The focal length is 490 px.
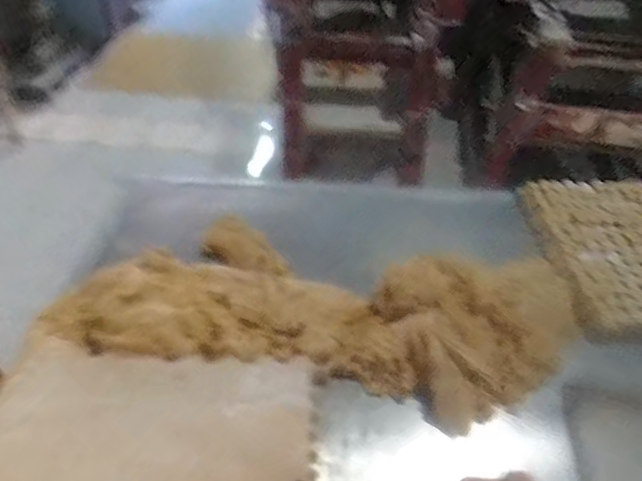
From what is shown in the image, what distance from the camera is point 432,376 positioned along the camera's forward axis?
0.777 metres

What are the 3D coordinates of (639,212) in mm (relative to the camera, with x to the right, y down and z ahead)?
(758, -66, 1157)

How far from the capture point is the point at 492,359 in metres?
0.802

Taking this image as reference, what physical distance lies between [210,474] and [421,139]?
1841 mm

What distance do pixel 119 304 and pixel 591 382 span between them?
79.9 cm

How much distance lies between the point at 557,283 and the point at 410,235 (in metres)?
0.489

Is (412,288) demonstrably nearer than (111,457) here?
No

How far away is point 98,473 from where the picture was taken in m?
0.628

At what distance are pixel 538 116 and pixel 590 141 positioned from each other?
0.321m

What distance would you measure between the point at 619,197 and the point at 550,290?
481mm

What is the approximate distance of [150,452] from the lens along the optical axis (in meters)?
0.658

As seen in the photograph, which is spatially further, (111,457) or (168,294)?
(168,294)

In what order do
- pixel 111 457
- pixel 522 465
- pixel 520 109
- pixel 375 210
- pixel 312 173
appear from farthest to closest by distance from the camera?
1. pixel 312 173
2. pixel 520 109
3. pixel 375 210
4. pixel 522 465
5. pixel 111 457

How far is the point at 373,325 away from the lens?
0.841 metres

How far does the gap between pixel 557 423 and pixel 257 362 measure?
49.0 cm

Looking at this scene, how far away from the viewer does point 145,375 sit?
76.0cm

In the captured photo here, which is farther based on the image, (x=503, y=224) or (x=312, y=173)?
(x=312, y=173)

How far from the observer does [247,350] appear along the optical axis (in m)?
0.802

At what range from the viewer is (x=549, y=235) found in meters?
1.066

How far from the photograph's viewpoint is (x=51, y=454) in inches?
25.03

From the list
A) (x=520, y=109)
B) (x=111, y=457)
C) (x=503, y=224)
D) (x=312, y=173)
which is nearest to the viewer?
(x=111, y=457)

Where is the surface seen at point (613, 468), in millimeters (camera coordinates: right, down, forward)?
(443, 345, 736)

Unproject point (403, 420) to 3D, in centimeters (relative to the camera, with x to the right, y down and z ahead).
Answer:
(13.1, 28.5, 77.0)
